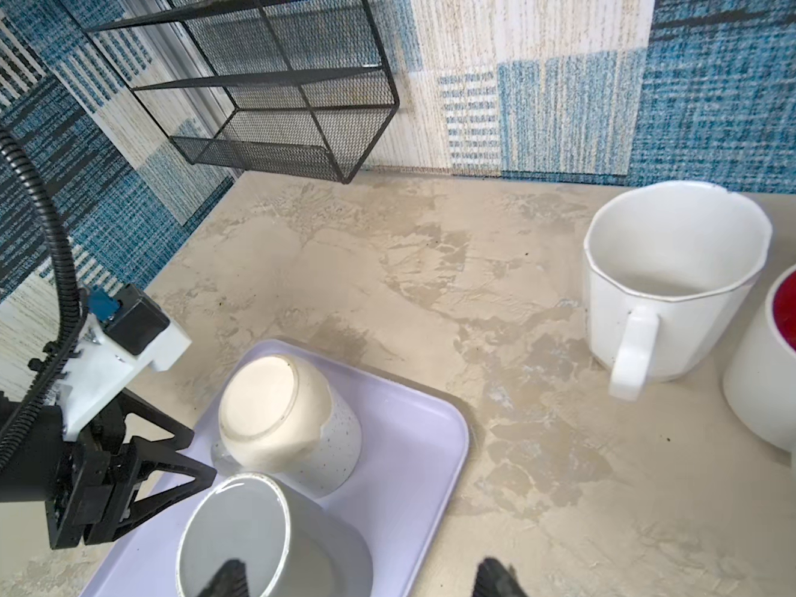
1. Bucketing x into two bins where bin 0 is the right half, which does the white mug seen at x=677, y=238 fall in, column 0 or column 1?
column 0
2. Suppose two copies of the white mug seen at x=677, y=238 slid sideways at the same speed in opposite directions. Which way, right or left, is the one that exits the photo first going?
right
